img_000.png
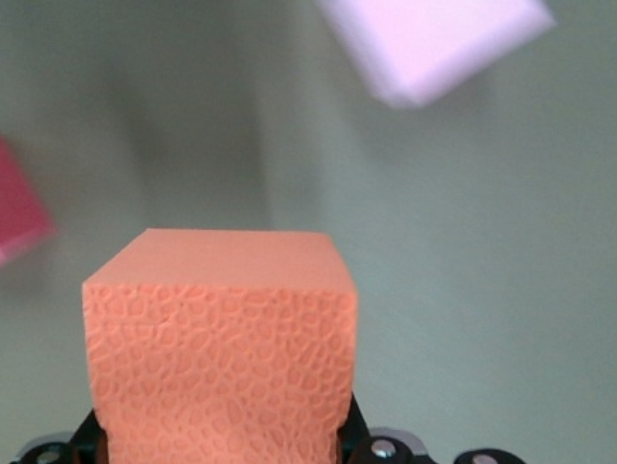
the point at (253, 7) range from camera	265 millimetres
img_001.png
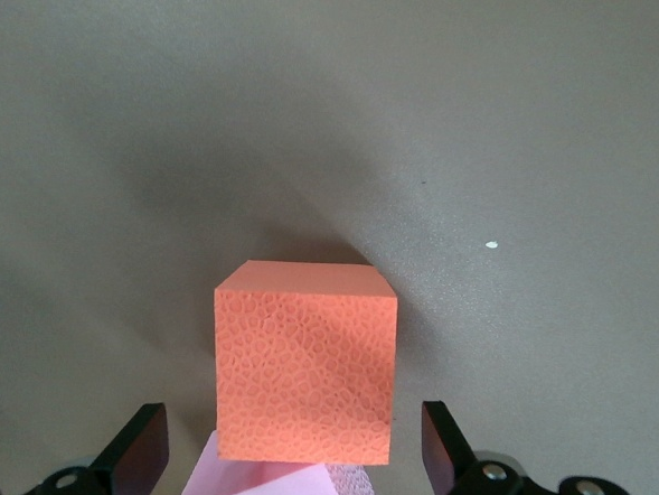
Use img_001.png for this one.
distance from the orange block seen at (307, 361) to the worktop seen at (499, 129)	129 millimetres
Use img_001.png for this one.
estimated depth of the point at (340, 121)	189 millimetres
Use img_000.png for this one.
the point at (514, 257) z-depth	296 millimetres
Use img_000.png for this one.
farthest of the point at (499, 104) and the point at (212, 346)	The point at (499, 104)
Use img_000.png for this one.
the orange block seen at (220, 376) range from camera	120 millimetres
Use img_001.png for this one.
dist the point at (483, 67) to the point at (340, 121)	65 millimetres
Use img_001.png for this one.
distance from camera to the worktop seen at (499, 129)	188 millimetres
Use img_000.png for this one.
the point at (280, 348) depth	120 millimetres
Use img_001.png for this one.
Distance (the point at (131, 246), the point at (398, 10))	157 millimetres
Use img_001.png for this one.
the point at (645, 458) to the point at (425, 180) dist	168 millimetres
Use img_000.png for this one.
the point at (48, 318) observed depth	294 millimetres
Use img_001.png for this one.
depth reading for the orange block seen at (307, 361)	136 millimetres
